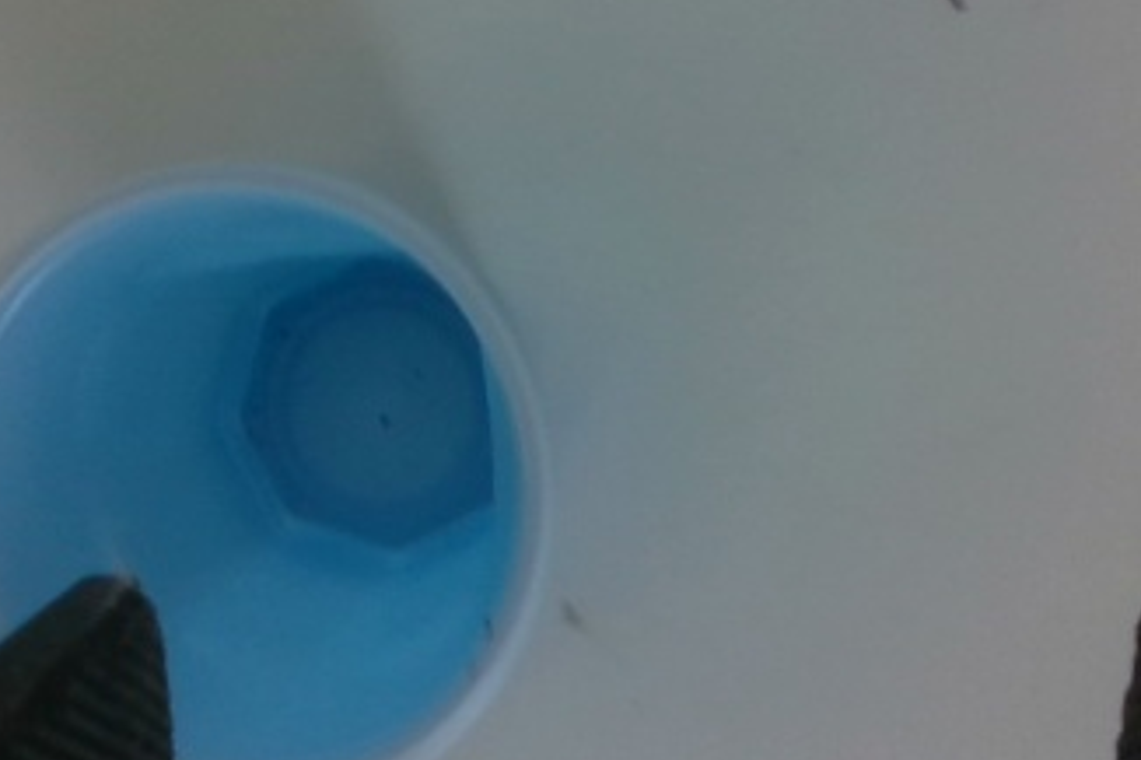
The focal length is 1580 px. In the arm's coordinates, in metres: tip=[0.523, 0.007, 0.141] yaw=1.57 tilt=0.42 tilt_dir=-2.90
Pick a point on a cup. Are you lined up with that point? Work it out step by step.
Cup: at (243, 481)
Where the gripper would land: (689, 526)
Offset right in the image ~ -0.069 m
Offset up in the image ~ 0.008 m
Image right, in the arm's axes = (cos(yaw), sin(yaw)) = (cos(1.57), sin(1.57)) = (0.001, 1.000)
Image up, in the arm's axes = (-sin(yaw), cos(yaw)) = (-1.000, 0.001)
Move = offset right * image right + offset up * image up = -0.069 * (0.001, 1.000) + 0.008 * (-1.000, 0.001) = (-0.008, -0.069) m
Target = tip + move = (0.523, 0.007) + (-0.008, -0.069) = (0.515, -0.062) m
Distance to move = sqrt((-0.008)**2 + (-0.069)**2) = 0.069 m
Lined up (within 0.02 m)? 0.069 >= 0.02, so no
